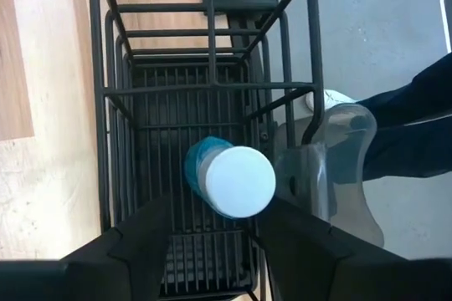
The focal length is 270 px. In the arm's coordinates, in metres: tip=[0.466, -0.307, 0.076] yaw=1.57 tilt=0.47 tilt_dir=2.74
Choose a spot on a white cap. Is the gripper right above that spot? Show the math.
White cap: at (231, 181)
Going straight down, the gripper lands at: (216, 200)
Offset right in the image ≈ -0.003 m
Offset up in the image ≈ 0.008 m
Image right, in the arm's axes = (cos(yaw), sin(yaw)) = (cos(1.57), sin(1.57)) = (0.001, 1.000)
Image up, in the arm's axes = (-sin(yaw), cos(yaw)) = (-1.000, 0.001)
Move = offset right × image right + offset up × image up = -0.003 × (0.001, 1.000) + 0.008 × (-1.000, 0.001) = (-0.008, -0.003) m
Target = tip + move = (0.466, -0.307) + (-0.008, -0.003) = (0.458, -0.310) m
Distance to move = √((-0.008)² + (-0.003)²) = 0.009 m
Lined up (within 0.02 m)? 0.009 < 0.02, so yes
